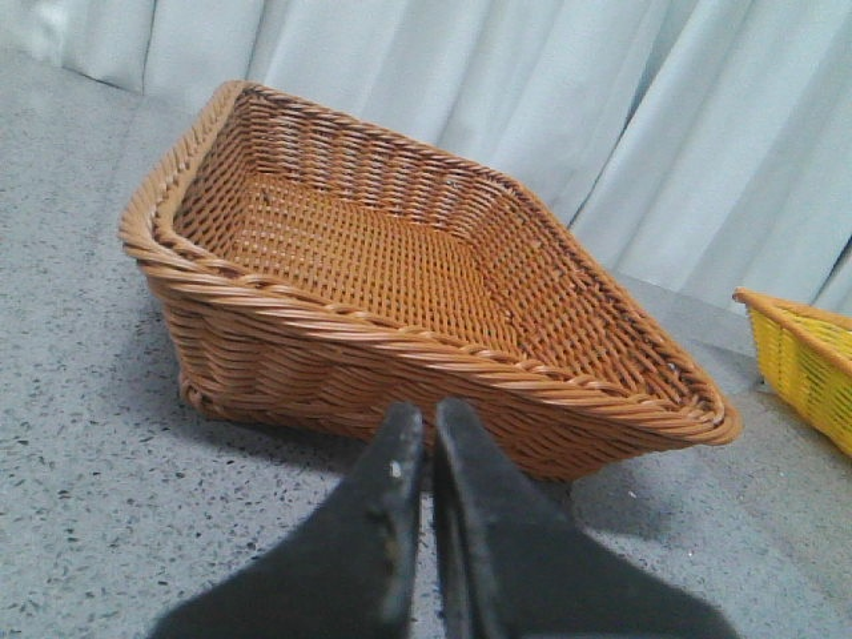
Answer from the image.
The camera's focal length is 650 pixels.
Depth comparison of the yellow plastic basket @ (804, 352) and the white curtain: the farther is the white curtain.
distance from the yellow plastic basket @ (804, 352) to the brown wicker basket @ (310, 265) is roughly 36.5 cm
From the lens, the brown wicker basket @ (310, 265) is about 36.5 cm away.
